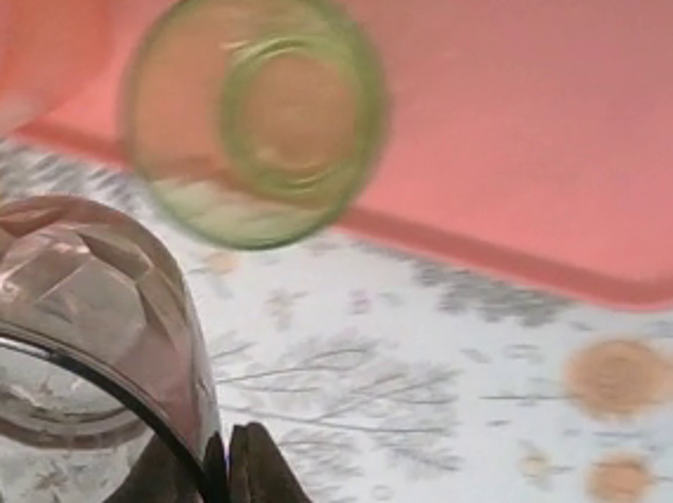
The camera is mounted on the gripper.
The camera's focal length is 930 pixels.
distance from camera to the tray located at column 650, row 41, in inches? Just the number.
12.4
Is distance camera to the table located at column 603, row 466 smaller than 31 inches? Return a boolean.
true
Please give distance of the table located at column 603, row 466 from the tray located at column 650, row 41. Give it in inches. Just the number.
5.8
Estimate depth: the point at column 648, row 263. Give it in inches. Just the number.
12.8
